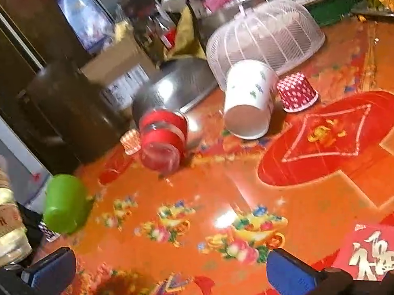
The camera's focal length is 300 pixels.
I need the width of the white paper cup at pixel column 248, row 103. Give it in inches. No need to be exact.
2
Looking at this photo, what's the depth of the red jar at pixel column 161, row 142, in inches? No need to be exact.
15
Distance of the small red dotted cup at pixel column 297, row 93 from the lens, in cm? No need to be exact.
32
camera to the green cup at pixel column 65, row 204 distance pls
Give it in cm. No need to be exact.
45
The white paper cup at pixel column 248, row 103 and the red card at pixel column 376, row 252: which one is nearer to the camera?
red card
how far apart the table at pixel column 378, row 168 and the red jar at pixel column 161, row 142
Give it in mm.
256
